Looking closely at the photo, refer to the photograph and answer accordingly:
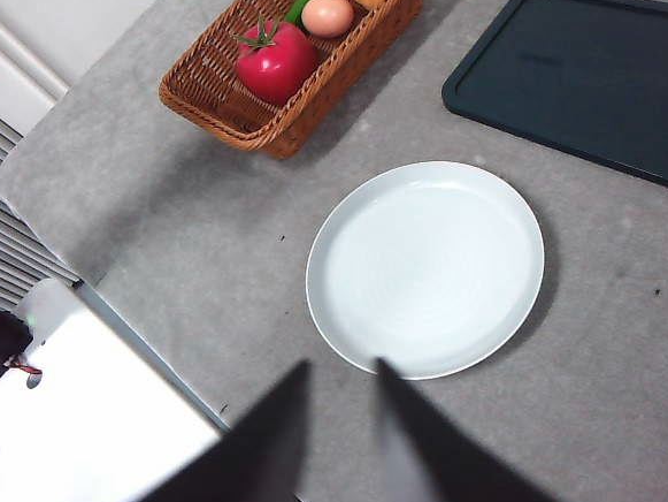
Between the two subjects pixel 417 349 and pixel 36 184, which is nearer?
pixel 417 349

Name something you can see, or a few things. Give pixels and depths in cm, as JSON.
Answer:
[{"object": "dark flat tray", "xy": [584, 73], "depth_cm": 43.8}, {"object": "brown wicker basket", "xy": [210, 91], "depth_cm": 59.9}, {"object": "pale grey plate", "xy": [423, 265], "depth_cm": 41.2}, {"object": "peach-pink fruit", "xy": [328, 14], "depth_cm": 54.0}, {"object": "tomato", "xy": [276, 60], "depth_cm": 49.1}]

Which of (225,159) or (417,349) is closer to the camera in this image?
(417,349)

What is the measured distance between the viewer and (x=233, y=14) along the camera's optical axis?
22.92 inches

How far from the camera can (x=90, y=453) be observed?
0.456 metres

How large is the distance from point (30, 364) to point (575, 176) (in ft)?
1.774

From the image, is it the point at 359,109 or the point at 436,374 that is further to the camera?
the point at 359,109

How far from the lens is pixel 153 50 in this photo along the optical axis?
735mm

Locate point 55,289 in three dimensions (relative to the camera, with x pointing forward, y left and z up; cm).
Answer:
(57.3, 30.4, -4.2)

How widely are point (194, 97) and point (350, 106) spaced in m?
0.183

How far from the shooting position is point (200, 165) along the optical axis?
1.909 ft

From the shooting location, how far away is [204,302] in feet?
1.599

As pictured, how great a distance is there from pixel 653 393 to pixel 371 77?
382 millimetres

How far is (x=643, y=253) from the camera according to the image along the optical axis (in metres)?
0.356

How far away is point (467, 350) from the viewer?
1.191 ft

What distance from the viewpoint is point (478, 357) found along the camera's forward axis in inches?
13.75

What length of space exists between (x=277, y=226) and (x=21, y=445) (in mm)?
315

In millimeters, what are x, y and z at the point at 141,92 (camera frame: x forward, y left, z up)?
(697, 256, 211)
